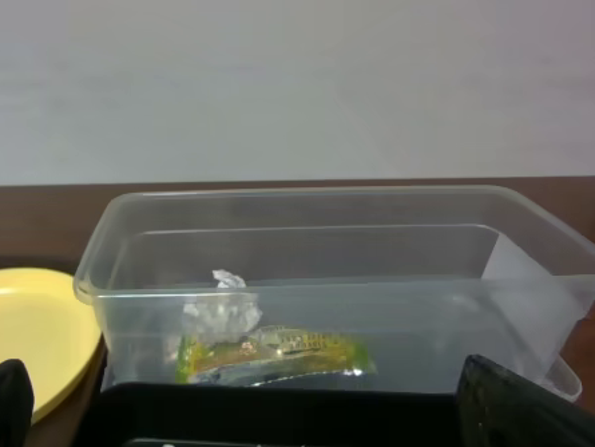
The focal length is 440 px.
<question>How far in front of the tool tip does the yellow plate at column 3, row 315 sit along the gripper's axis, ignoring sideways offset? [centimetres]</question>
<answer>23.5 cm ahead.</answer>
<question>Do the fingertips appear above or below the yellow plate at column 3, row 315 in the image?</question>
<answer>In the image, the fingertips are below the yellow plate at column 3, row 315.</answer>
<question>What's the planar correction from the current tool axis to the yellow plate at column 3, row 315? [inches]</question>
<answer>Shift 7.9 in left and 5.5 in down.</answer>
